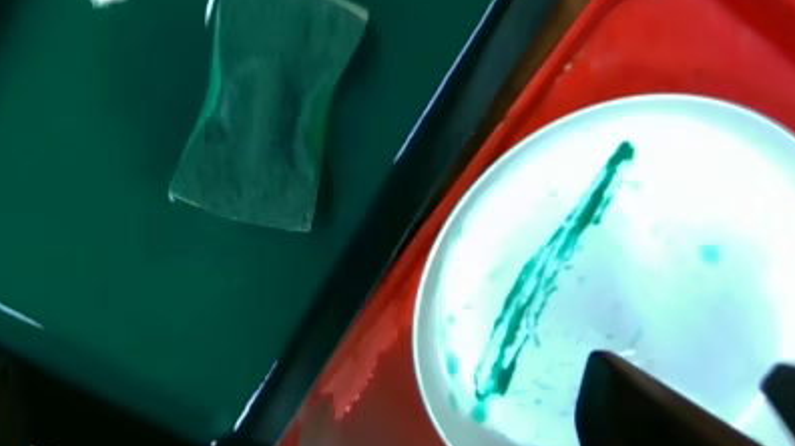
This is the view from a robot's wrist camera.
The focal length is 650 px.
<question>Looking through the wrist camera, do I go up or down to face the green sponge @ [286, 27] head-on?</question>
<answer>up</answer>
<question>Relative to where the hand is now, is the tray @ [5, 240] left or right?</question>
<answer>left</answer>
<question>How much approach distance remains between the fingertips and the green sponge? No need to be exact.</question>
<answer>16 cm</answer>
